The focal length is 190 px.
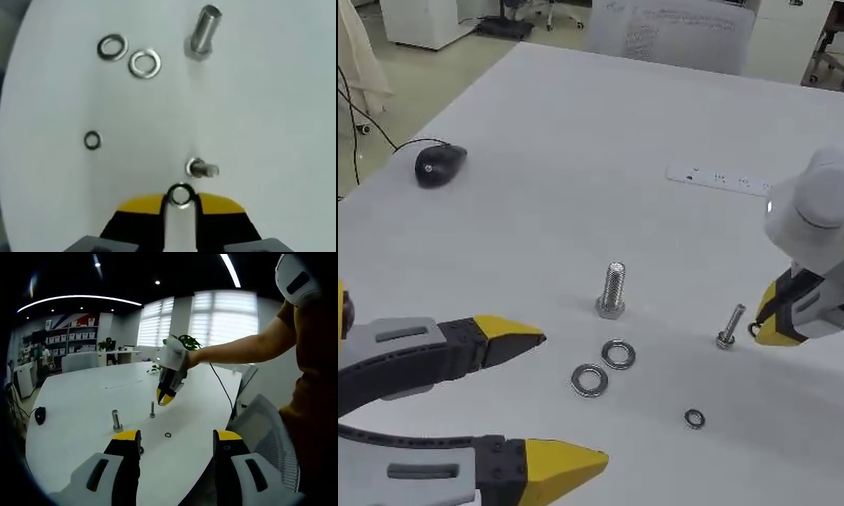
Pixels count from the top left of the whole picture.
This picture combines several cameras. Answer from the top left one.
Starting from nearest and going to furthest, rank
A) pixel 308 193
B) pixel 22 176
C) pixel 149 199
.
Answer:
pixel 149 199
pixel 22 176
pixel 308 193

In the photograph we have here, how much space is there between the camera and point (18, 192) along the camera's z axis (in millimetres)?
163

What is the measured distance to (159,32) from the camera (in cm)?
20.5

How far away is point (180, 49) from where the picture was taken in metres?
0.20

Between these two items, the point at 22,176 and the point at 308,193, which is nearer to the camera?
the point at 22,176

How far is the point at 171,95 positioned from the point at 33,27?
8.79 inches

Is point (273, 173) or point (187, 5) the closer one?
point (273, 173)

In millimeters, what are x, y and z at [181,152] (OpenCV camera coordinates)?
(13, 26, 185)

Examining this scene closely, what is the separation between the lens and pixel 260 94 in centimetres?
20.1

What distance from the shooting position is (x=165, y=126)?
0.616ft

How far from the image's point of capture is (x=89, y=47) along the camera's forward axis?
7.72 inches

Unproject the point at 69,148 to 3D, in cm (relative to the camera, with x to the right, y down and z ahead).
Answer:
(-9.9, 2.5, 17.7)

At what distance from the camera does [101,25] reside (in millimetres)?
202

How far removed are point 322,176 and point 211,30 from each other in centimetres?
23.4

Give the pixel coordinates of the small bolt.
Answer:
(201, 168)

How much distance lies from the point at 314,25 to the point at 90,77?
37.4 cm

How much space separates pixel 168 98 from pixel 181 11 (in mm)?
120

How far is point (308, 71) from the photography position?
215 mm
